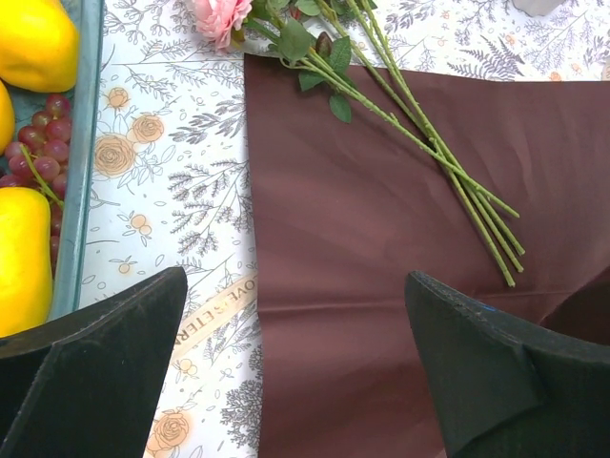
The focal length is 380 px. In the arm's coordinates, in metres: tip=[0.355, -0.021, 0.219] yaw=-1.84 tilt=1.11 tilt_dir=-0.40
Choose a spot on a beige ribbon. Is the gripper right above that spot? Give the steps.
Beige ribbon: pixel (216, 312)
Spot straight below the gripper: (241, 297)
Offset right in the picture ≈ -0.021 m
Offset up in the picture ≈ -0.013 m
Picture right, in the arm's axes = (cos(yaw), sin(yaw)) = (cos(-1.84), sin(-1.84)) = (-0.266, -0.964)
Picture up, in the arm's axes = (-sin(yaw), cos(yaw)) = (0.964, -0.266)
Move = offset right · picture right + offset up · picture up = -0.021 · (-0.266, -0.964) + (-0.013) · (0.964, -0.266) = (-0.007, 0.024) m
Goal = tip + move = (0.355, -0.021) + (-0.007, 0.024) = (0.348, 0.003) m
Length of the move = √((-0.007)² + 0.024²) = 0.025 m
Lined up (within 0.02 m)? 0.025 ≥ 0.02, so no
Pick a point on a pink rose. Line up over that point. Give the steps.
Pink rose: pixel (219, 16)
Spot straight below the gripper: (241, 297)
Offset right in the picture ≈ -0.035 m
Offset up in the picture ≈ 0.243 m
Picture right, in the arm's axes = (cos(yaw), sin(yaw)) = (cos(-1.84), sin(-1.84)) = (-0.266, -0.964)
Picture up, in the arm's axes = (-sin(yaw), cos(yaw)) = (0.964, -0.266)
Move = offset right · picture right + offset up · picture up = -0.035 · (-0.266, -0.964) + 0.243 · (0.964, -0.266) = (0.244, -0.031) m
Goal = tip + move = (0.355, -0.021) + (0.244, -0.031) = (0.599, -0.052) m
Length of the move = √(0.244² + (-0.031)²) = 0.246 m
Lined up already (within 0.02 m)? 0.246 ≥ 0.02, so no
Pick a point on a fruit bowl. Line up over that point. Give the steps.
Fruit bowl: pixel (81, 114)
Spot straight below the gripper: (241, 297)
Offset right in the picture ≈ -0.122 m
Offset up in the picture ≈ 0.117 m
Picture right, in the arm's axes = (cos(yaw), sin(yaw)) = (cos(-1.84), sin(-1.84)) = (-0.266, -0.964)
Picture up, in the arm's axes = (-sin(yaw), cos(yaw)) = (0.964, -0.266)
Move = offset right · picture right + offset up · picture up = -0.122 · (-0.266, -0.964) + 0.117 · (0.964, -0.266) = (0.145, 0.086) m
Goal = tip + move = (0.355, -0.021) + (0.145, 0.086) = (0.500, 0.065) m
Length of the move = √(0.145² + 0.086²) = 0.169 m
Lined up already (within 0.02 m)? 0.169 ≥ 0.02, so no
